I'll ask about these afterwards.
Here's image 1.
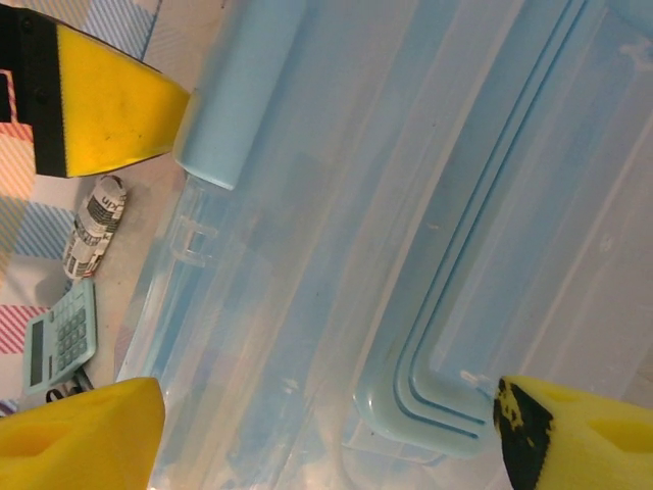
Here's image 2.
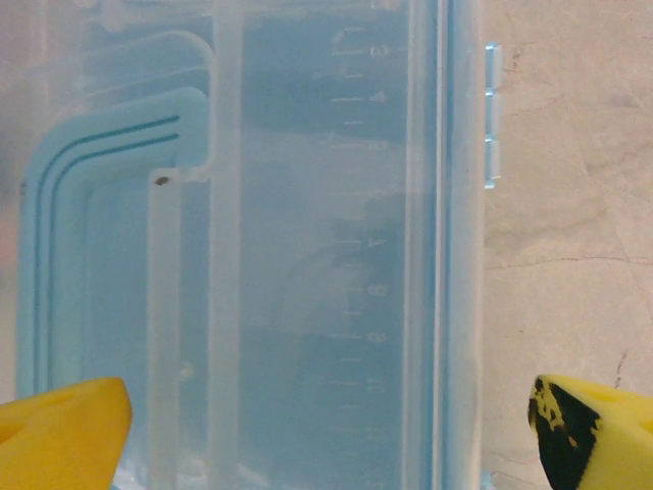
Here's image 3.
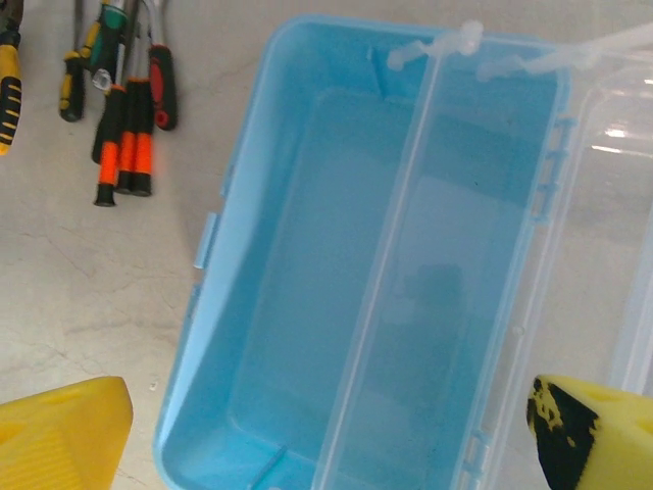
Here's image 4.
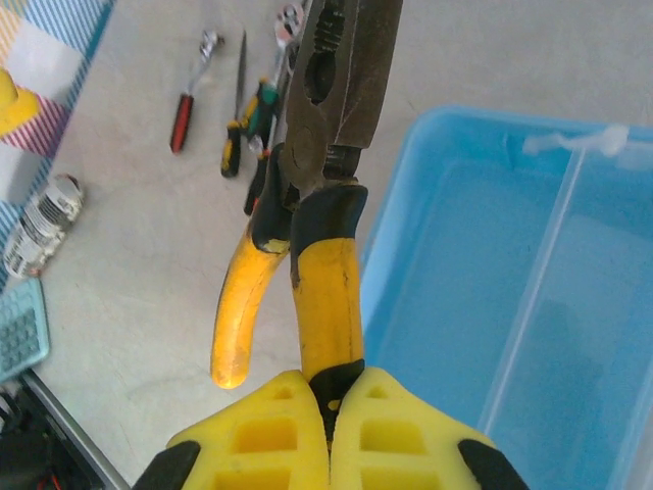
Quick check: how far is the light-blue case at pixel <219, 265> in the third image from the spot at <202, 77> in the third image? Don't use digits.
seventeen centimetres
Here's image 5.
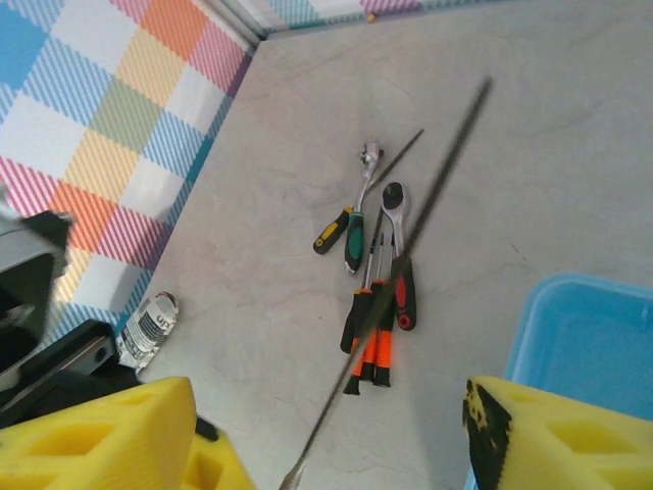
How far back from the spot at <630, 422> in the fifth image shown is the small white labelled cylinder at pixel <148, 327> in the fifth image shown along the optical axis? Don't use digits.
forty-eight centimetres
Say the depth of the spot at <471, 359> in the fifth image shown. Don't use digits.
thirty-two centimetres
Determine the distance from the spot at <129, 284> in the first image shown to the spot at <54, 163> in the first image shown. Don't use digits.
thirty-six centimetres
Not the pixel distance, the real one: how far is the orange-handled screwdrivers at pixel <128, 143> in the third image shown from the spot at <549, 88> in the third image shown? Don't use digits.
twenty-nine centimetres
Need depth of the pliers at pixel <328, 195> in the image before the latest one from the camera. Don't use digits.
eight centimetres
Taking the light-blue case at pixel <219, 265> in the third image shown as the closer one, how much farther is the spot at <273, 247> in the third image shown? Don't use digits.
five centimetres
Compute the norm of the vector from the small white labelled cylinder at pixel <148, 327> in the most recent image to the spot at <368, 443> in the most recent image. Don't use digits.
thirty-five centimetres
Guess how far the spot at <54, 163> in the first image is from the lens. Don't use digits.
sixteen centimetres
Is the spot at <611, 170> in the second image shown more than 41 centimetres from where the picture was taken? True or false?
false
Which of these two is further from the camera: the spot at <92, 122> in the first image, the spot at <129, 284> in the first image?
the spot at <129, 284> in the first image
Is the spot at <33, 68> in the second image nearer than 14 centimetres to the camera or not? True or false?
false
